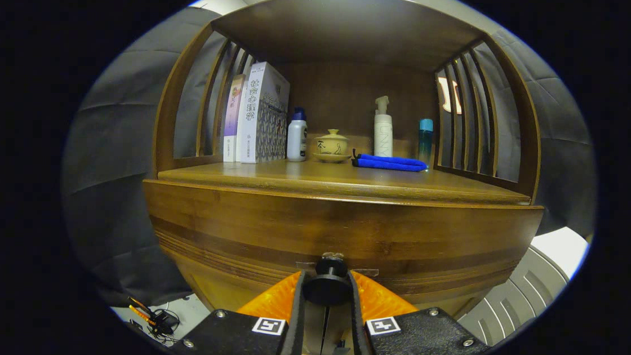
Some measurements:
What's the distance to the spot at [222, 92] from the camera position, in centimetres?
33.2cm

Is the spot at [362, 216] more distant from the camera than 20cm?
no

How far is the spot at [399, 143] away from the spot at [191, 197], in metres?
0.520m

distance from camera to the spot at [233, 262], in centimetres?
16.1cm

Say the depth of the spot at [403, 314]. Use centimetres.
5.5cm

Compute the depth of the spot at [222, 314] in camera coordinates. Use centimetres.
5.7cm

